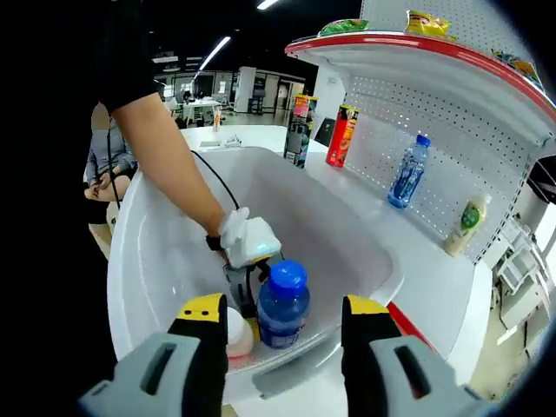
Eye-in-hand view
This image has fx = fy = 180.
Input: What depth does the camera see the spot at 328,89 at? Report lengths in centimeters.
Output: The depth is 272.2cm.
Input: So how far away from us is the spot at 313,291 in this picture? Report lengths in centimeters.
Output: Somewhere near 32.4cm.
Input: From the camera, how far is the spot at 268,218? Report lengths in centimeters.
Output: It's 42.7cm away.
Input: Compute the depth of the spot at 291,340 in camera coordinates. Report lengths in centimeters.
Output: Somewhere near 22.0cm.
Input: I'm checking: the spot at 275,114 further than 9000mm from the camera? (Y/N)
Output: N
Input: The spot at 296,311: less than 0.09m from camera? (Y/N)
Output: N
